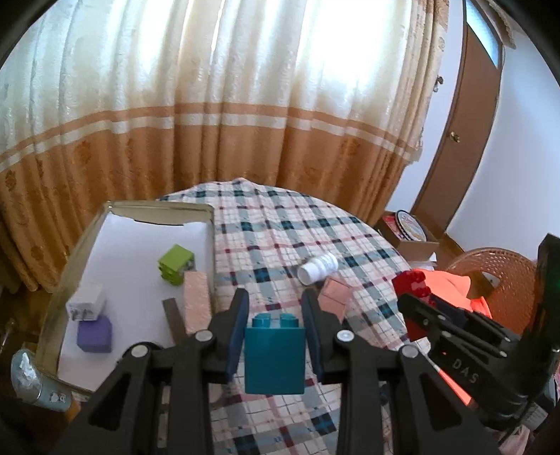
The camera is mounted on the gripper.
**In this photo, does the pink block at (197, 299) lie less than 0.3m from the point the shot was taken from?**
Yes

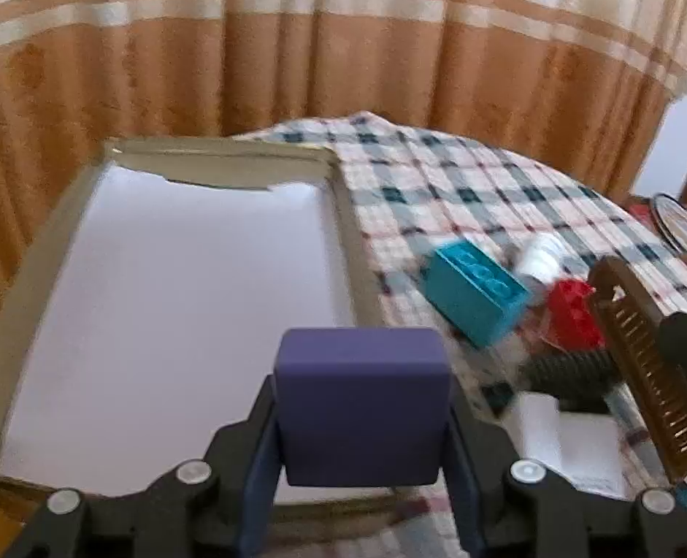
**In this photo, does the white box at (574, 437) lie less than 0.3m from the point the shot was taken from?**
Yes

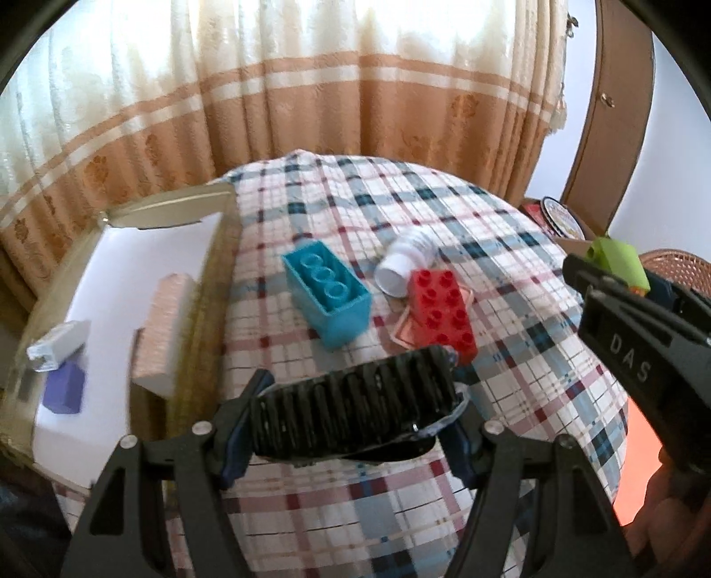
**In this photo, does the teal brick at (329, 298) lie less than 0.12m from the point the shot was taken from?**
No

